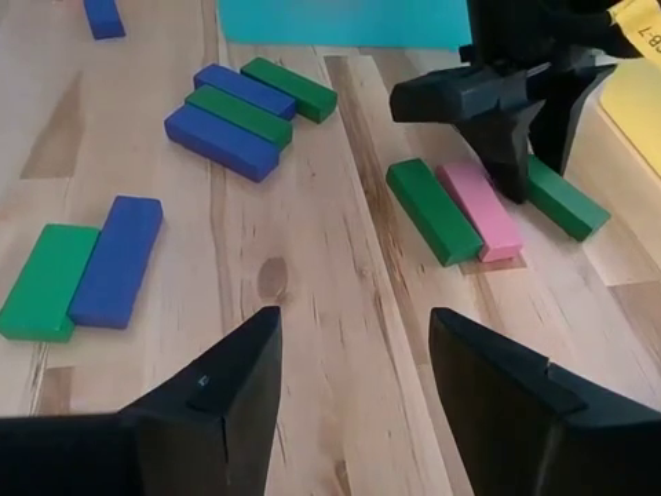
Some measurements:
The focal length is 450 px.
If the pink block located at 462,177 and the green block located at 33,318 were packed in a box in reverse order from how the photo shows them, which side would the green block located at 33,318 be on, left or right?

right

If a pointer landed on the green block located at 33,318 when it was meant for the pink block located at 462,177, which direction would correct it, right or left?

right

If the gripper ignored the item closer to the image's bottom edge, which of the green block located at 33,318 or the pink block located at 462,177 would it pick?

the pink block

